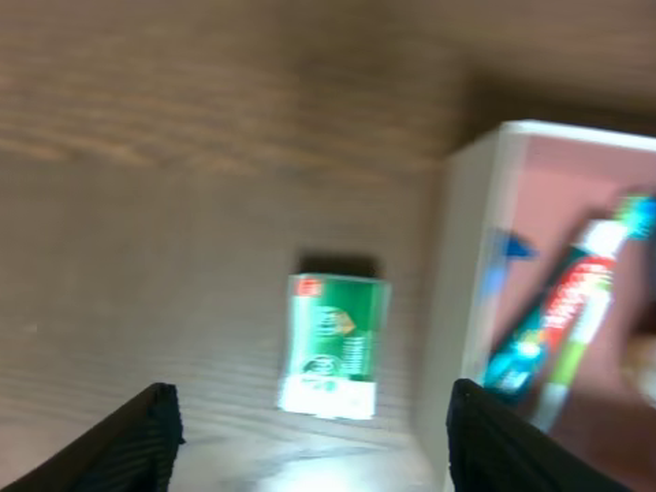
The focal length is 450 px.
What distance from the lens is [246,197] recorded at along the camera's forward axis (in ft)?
0.969

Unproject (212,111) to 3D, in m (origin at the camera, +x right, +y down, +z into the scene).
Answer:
(-0.078, -0.090, 0.293)

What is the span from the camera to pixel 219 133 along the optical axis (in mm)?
294

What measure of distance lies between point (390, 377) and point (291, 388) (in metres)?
0.071

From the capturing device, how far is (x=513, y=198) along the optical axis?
304mm

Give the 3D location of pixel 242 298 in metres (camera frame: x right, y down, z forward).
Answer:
(-0.058, 0.035, 0.297)

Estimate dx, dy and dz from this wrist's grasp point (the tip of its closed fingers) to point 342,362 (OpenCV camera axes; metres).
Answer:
(0.015, 0.037, 0.176)

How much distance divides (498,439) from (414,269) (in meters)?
0.235

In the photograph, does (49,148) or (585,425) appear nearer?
(49,148)

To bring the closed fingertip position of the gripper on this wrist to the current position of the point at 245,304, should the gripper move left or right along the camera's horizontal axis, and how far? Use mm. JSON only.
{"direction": "left", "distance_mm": 50}

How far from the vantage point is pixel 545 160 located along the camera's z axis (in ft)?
0.879

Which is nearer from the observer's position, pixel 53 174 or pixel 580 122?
pixel 53 174

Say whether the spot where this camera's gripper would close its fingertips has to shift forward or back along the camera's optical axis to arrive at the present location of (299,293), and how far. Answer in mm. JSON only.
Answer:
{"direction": "forward", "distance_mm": 177}

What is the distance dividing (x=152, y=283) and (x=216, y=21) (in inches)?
7.14

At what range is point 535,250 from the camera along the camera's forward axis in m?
0.306

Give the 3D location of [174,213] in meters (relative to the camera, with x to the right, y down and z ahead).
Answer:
(-0.104, -0.022, 0.293)

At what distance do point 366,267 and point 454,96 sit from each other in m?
0.129

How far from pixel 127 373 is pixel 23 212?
0.427ft

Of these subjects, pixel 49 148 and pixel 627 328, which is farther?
pixel 627 328

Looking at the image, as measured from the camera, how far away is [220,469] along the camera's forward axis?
298 mm

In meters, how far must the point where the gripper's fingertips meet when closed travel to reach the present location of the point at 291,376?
0.184

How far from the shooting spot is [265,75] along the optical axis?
0.295m

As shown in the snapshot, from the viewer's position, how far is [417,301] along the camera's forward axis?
0.996 ft

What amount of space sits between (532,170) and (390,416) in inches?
7.45

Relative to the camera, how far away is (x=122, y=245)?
0.955ft
